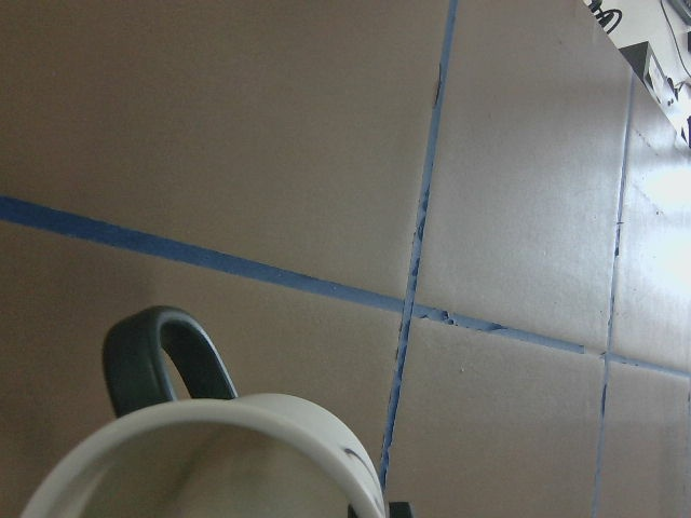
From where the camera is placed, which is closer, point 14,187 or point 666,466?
point 14,187

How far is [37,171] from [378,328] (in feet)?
0.739

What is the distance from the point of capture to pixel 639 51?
0.836 meters

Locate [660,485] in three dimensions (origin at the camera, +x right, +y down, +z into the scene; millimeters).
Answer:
(494, 352, 782)

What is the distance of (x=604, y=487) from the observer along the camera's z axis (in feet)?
2.046

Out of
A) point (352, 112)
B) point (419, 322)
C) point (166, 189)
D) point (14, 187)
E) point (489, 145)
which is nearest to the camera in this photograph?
point (14, 187)

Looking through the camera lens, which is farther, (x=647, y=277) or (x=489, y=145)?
(x=647, y=277)

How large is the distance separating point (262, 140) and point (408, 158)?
0.416 feet

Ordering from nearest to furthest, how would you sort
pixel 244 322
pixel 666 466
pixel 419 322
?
pixel 244 322 < pixel 419 322 < pixel 666 466

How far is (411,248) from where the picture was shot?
1.231 feet

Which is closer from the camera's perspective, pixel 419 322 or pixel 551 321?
pixel 419 322

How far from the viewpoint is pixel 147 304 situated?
0.245m

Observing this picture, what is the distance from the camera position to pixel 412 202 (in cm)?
37.5

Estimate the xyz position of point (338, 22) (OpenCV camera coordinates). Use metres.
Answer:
(-0.005, -0.155, 0.324)

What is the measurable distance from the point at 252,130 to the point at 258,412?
0.597 feet

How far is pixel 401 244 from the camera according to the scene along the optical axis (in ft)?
1.204

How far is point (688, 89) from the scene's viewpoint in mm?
1220

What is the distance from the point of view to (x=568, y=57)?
0.544 metres

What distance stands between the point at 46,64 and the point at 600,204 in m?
0.587

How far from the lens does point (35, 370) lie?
0.700 feet

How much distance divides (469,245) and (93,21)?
0.310 meters

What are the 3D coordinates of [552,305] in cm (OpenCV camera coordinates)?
(21.7, 4.7, 52.7)

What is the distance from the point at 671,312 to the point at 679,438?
0.748ft
